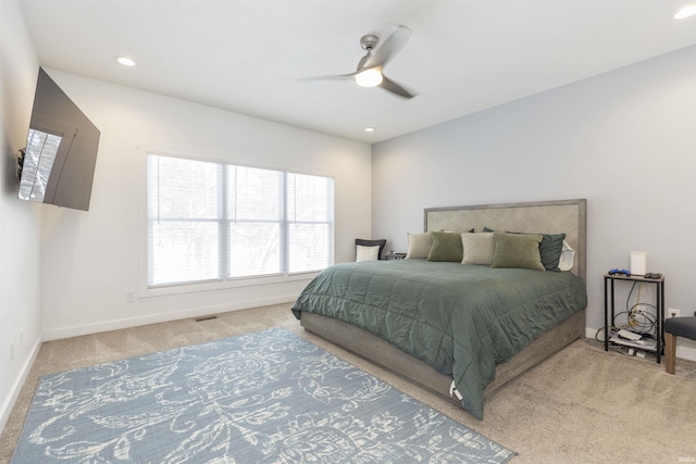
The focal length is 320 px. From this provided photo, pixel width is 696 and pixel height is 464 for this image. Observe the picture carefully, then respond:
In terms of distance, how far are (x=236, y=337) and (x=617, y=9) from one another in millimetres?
4304

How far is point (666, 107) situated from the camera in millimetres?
2980

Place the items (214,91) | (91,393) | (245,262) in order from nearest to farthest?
(91,393)
(214,91)
(245,262)

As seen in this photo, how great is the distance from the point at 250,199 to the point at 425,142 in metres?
2.85

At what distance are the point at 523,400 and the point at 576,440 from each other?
429mm

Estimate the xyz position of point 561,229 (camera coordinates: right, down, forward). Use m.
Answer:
(2.37, -0.02, 3.59)

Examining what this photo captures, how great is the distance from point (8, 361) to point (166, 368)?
95 cm

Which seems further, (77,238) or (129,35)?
(77,238)

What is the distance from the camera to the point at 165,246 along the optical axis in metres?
4.02

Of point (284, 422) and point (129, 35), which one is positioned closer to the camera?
point (284, 422)

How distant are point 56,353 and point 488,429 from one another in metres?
3.63

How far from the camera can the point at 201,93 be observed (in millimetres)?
3885

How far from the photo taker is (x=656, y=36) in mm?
2709

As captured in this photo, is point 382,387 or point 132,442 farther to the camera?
point 382,387

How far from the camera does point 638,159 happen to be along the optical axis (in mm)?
3139

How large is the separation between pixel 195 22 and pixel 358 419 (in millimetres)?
3098

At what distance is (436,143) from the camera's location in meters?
4.98

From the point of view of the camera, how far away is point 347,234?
5781 millimetres

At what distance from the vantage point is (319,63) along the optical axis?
3.15 metres

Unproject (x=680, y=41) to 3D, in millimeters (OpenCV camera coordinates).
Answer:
(2872, -1645, 2797)

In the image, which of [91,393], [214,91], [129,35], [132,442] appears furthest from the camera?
[214,91]

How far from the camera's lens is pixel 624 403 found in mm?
2133

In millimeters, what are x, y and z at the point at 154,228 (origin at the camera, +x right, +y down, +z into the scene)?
(-2349, -40, 3938)
